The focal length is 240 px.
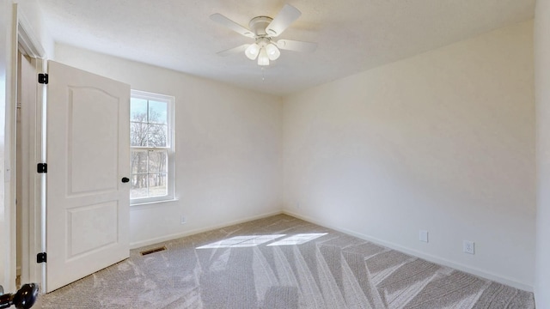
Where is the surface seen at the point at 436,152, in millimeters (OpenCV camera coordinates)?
(1807, -24, 2648)

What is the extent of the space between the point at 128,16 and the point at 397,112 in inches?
120

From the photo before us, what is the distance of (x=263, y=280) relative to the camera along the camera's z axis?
89.3 inches

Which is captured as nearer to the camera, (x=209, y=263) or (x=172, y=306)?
(x=172, y=306)

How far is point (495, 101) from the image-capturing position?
2262mm

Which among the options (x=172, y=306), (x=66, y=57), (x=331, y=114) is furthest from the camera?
(x=331, y=114)

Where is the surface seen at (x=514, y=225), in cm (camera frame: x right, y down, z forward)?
(220, 65, 217)

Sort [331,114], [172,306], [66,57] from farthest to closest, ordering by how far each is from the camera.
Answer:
1. [331,114]
2. [66,57]
3. [172,306]

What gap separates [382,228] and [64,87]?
153 inches

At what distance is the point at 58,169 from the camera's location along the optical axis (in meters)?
2.17

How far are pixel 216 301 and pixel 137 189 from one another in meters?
1.92

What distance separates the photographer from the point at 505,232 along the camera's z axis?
221 cm

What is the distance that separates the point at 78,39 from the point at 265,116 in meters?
2.78

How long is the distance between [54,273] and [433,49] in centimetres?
440

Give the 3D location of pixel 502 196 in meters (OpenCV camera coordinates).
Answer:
(2.15, 0.40, 2.23)

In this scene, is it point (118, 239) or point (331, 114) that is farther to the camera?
point (331, 114)

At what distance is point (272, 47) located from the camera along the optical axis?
2115mm

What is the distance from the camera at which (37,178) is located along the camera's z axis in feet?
6.77

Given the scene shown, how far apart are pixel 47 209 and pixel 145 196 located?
112 cm

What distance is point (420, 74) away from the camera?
9.09ft

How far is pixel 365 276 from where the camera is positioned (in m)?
2.33

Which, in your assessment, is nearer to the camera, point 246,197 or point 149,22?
point 149,22

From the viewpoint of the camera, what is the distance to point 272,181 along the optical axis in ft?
15.0
